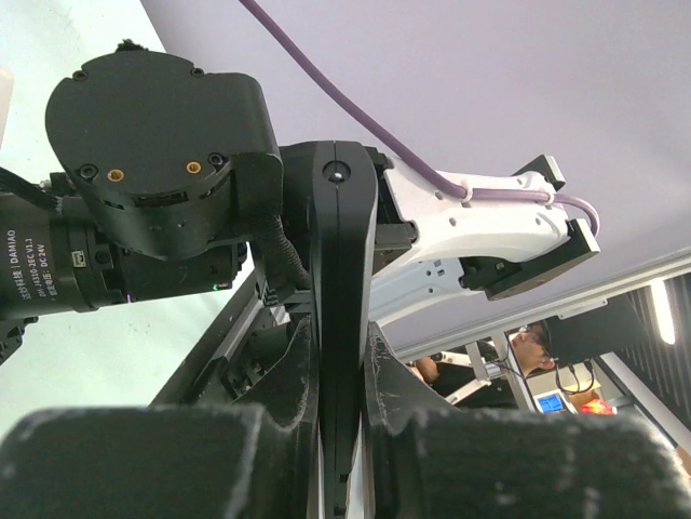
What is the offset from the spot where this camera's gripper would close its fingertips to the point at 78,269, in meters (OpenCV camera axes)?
(-0.116, -0.015, 0.032)

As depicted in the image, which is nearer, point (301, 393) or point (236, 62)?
point (301, 393)

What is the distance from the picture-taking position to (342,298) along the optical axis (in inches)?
3.59

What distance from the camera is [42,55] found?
41.8 cm

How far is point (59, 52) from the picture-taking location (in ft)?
1.455

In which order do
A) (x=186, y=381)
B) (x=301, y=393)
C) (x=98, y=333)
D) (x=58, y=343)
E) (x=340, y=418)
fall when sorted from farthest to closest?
1. (x=186, y=381)
2. (x=98, y=333)
3. (x=58, y=343)
4. (x=340, y=418)
5. (x=301, y=393)

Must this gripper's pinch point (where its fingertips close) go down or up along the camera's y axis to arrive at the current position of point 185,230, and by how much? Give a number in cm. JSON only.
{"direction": "up", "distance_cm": 2.9}

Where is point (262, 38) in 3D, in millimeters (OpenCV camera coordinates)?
(-152, -393, 734)

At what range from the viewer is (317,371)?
0.099 meters

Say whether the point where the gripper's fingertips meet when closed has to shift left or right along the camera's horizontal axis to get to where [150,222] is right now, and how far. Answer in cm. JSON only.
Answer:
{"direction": "left", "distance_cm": 6.4}

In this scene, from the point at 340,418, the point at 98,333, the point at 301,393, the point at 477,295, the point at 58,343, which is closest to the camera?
the point at 301,393

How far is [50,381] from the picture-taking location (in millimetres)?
309

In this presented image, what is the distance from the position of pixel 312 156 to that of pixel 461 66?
61.5cm

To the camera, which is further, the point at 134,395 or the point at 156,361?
the point at 156,361

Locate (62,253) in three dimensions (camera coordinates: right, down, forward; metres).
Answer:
(-0.123, -0.004, 0.179)

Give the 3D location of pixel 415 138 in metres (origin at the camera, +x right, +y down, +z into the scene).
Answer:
(0.121, -0.229, 0.777)

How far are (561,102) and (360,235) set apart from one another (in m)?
0.802

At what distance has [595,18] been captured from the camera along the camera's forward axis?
2.244 feet

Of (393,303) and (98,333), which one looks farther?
(393,303)

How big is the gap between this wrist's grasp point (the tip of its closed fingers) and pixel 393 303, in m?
0.332

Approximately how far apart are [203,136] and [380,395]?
0.099 meters

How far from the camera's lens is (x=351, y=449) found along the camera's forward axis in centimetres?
11.7

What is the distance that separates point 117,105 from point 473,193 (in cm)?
21.6

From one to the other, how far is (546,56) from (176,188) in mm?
774

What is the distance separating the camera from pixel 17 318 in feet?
0.626

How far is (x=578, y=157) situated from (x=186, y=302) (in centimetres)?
71.6

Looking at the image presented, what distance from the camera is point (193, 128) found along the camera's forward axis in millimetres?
135
